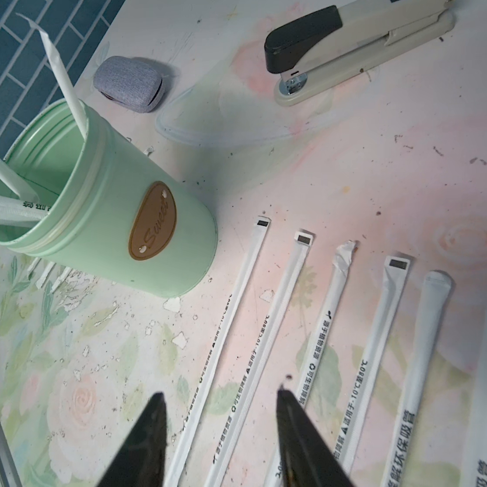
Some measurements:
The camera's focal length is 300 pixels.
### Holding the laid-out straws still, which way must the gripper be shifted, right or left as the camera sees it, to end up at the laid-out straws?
right

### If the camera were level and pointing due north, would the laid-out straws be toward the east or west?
east

